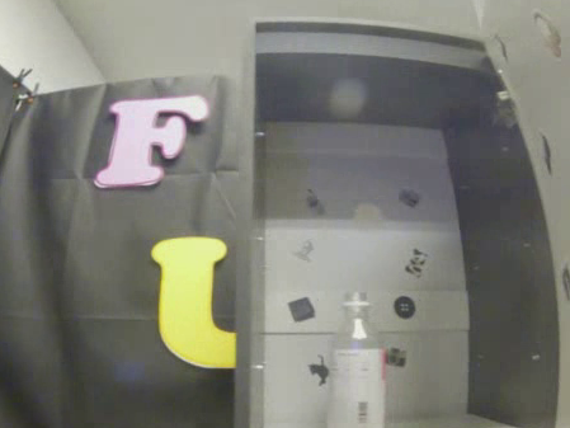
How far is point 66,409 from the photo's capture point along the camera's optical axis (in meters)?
0.682

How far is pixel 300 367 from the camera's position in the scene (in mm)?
600

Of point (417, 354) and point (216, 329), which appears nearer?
point (417, 354)

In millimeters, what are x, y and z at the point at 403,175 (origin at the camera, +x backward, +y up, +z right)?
(-761, 90, 226)

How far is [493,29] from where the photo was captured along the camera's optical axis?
19.58 inches

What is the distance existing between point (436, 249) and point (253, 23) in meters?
0.519

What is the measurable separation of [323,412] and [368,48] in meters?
0.631

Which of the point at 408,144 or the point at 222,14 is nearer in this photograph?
the point at 408,144

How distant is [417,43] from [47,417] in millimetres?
1072

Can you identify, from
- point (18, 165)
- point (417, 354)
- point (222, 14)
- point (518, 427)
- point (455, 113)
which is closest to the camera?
point (518, 427)

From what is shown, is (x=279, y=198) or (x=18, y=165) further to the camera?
(x=18, y=165)

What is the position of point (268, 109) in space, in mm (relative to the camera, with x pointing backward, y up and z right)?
(-728, 220, -27)

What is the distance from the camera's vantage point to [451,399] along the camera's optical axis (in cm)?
57.9

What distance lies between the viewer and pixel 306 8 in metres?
2.048

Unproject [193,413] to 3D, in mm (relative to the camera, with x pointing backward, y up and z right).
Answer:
(-689, -438, -178)

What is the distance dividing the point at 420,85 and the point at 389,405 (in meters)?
0.592

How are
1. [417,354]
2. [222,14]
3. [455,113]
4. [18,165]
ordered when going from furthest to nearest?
[222,14], [18,165], [455,113], [417,354]

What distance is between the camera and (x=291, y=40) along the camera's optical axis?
1.771ft

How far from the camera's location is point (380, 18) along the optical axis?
6.781 ft

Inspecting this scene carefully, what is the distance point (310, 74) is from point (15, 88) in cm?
105.0

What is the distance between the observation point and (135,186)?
3.098 feet

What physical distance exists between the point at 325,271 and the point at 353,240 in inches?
3.20

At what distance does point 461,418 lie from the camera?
522 millimetres
